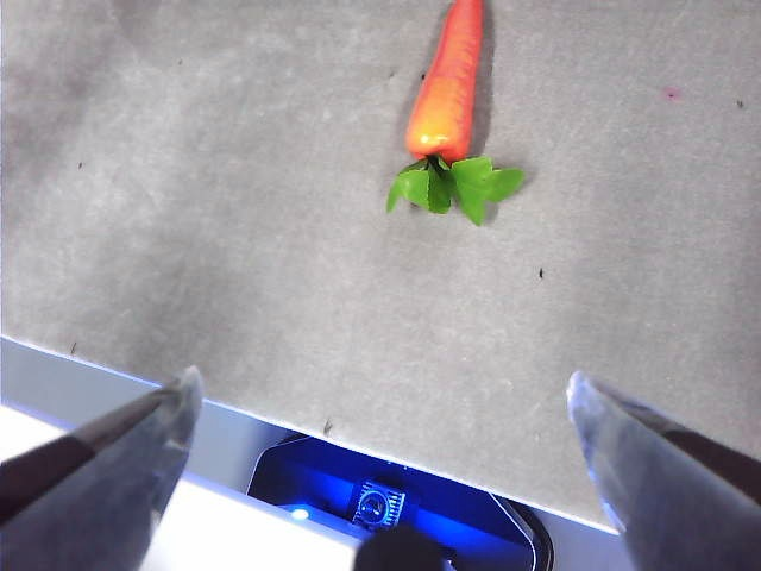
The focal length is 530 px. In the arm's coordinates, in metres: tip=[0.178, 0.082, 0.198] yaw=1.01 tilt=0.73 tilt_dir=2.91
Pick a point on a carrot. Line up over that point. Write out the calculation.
Carrot: pixel (442, 175)
Where the gripper would land: (478, 429)
Error right in the image ≈ -0.011 m
Error up in the image ≈ 0.145 m
Image right, in the arm's axes = (cos(yaw), sin(yaw)) = (cos(1.01), sin(1.01)) = (0.532, 0.847)
Image up, in the arm's axes = (-sin(yaw), cos(yaw)) = (-0.847, 0.532)
Move = error right × image right + error up × image up = -0.011 × (0.532, 0.847) + 0.145 × (-0.847, 0.532) = (-0.129, 0.068) m
New position = tip + move = (0.178, 0.082) + (-0.129, 0.068) = (0.049, 0.150) m
Length of the move = √((-0.129)² + 0.068²) = 0.146 m
Lined up already (within 0.02 m)? 0.146 ≥ 0.02, so no
